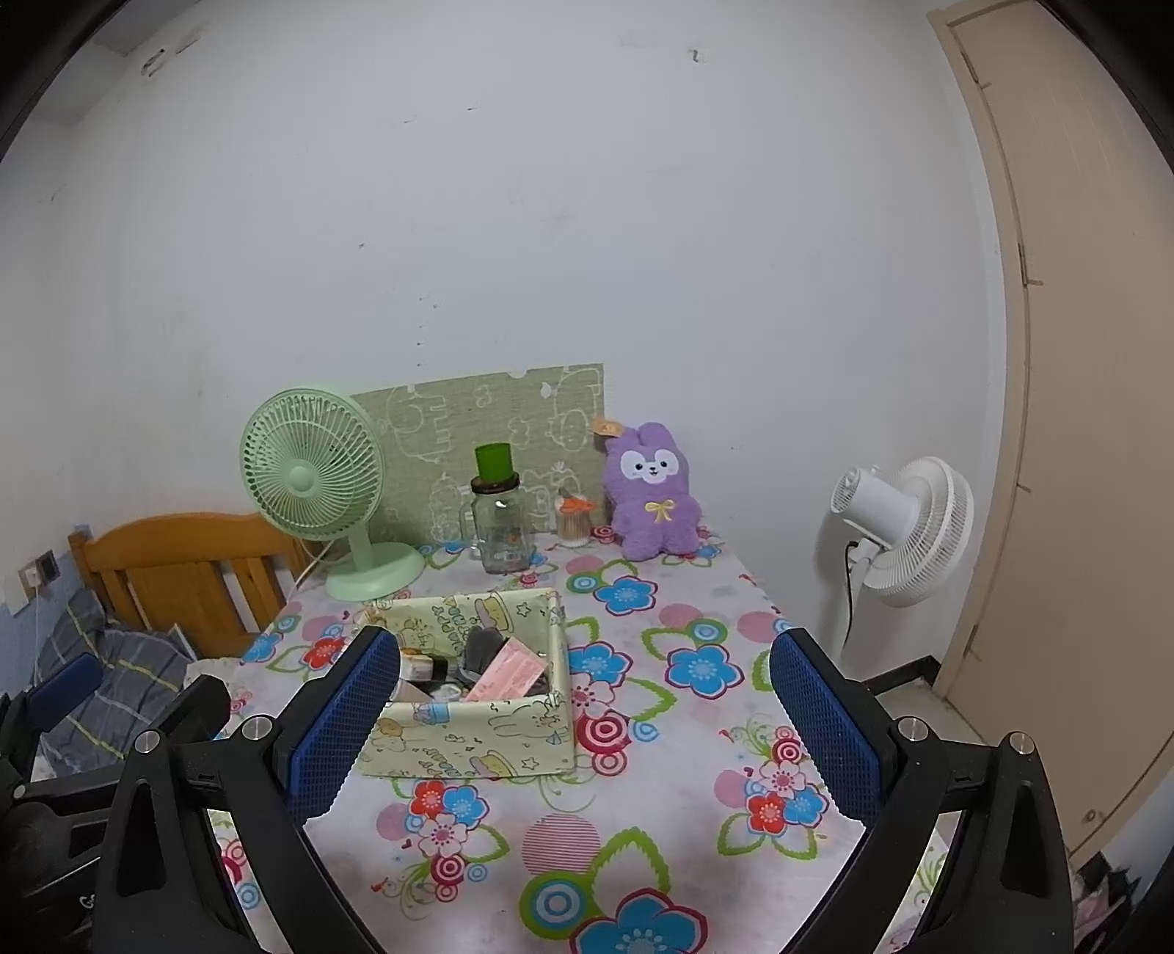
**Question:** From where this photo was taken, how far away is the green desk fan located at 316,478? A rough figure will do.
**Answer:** 20 inches

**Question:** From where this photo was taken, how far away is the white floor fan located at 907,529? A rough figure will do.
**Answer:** 26 inches

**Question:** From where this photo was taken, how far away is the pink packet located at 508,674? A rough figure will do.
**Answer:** 14 inches

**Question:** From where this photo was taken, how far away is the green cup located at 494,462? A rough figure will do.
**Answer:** 25 inches

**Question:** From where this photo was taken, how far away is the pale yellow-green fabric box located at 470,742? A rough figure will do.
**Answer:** 12 inches

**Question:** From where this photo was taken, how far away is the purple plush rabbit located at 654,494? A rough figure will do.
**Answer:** 26 inches

